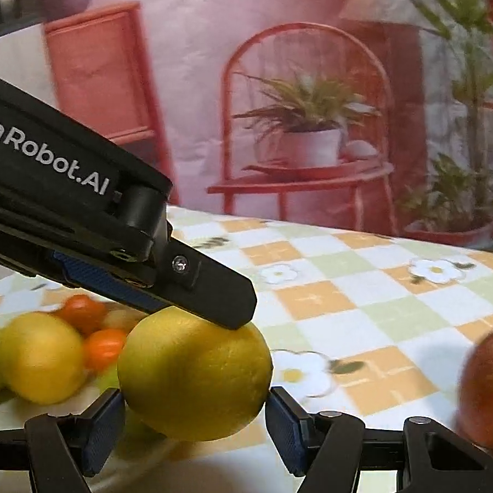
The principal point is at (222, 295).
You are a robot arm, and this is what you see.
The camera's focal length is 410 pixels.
Prompt: What is the 3D position of the big yellow lemon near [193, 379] relative to the camera, given as x, y, z in meters with axes x forward, y left, z up?
Response: (0.122, 0.001, -0.024)

